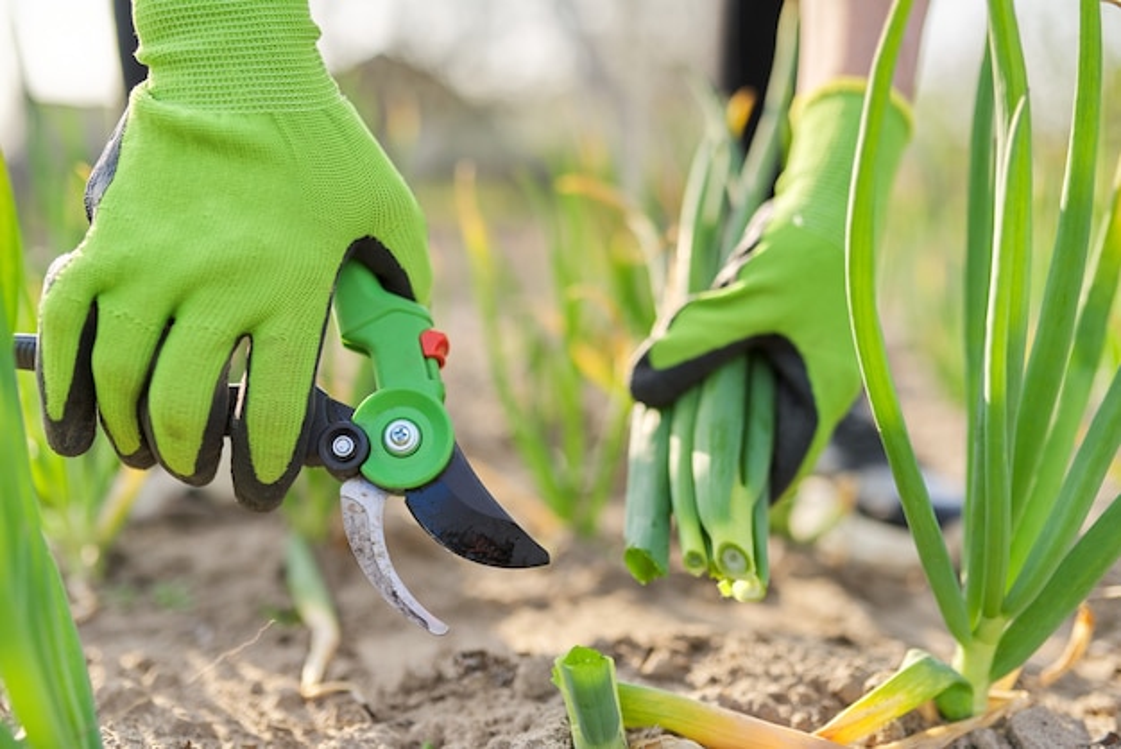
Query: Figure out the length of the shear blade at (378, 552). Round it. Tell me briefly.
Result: About 6 cm.
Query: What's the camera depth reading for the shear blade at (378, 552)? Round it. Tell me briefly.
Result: Approximately 58 cm.
